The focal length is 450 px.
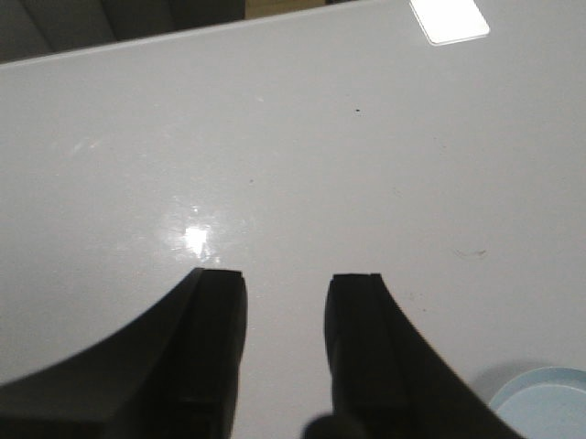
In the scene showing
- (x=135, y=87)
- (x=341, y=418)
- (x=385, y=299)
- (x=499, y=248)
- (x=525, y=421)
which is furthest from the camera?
(x=135, y=87)

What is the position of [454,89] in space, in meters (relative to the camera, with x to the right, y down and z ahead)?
(0.209, -0.143, 0.587)

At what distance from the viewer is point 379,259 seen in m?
0.47

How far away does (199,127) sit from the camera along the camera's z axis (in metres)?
0.55

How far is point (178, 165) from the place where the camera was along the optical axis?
52.5 centimetres

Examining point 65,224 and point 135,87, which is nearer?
point 65,224

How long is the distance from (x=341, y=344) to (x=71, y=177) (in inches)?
19.77

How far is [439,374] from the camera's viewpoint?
3.17 inches

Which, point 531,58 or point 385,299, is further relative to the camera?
point 531,58

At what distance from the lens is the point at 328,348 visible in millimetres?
104

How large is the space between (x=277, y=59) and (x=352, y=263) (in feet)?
0.99

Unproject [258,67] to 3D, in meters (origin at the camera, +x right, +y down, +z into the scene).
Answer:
(-0.047, -0.176, 0.599)

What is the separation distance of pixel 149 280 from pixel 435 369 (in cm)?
41.8

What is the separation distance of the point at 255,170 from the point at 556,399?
1.226 feet

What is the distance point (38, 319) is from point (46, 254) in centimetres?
6.8

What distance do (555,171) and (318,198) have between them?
281 mm

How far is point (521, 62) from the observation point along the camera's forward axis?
61.2 centimetres

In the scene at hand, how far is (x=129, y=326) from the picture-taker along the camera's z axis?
0.09 m

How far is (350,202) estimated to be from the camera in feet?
1.66

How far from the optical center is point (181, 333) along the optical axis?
90mm

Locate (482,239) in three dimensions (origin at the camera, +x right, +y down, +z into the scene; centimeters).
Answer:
(20.3, 4.3, 48.7)

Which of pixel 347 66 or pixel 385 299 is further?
pixel 347 66

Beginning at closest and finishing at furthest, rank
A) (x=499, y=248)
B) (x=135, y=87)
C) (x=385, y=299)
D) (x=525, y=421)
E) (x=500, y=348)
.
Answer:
(x=385, y=299) < (x=525, y=421) < (x=500, y=348) < (x=499, y=248) < (x=135, y=87)
